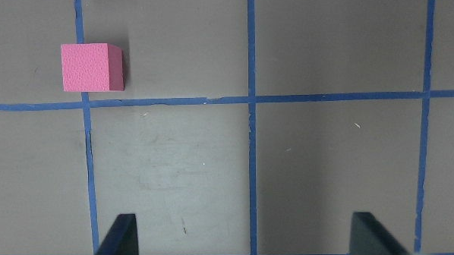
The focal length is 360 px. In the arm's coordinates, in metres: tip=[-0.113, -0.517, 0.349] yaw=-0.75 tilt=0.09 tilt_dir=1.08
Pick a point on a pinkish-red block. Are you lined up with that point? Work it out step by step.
Pinkish-red block: at (91, 65)
Going straight down, the gripper lands at: (237, 131)
Error right in the picture ≈ -0.184 m
Error up in the picture ≈ 0.091 m
Picture right, in the arm's axes = (cos(yaw), sin(yaw)) = (cos(-0.75), sin(-0.75)) = (0.732, -0.682)
Picture up, in the arm's axes = (-sin(yaw), cos(yaw)) = (0.682, 0.732)
Move = error right * picture right + error up * picture up = -0.184 * (0.732, -0.682) + 0.091 * (0.682, 0.732) = (-0.073, 0.192) m
Goal = tip + move = (-0.113, -0.517) + (-0.073, 0.192) = (-0.186, -0.325) m
Length of the move = sqrt((-0.073)^2 + 0.192^2) = 0.205 m
Lined up (within 0.02 m)? 0.205 >= 0.02, so no
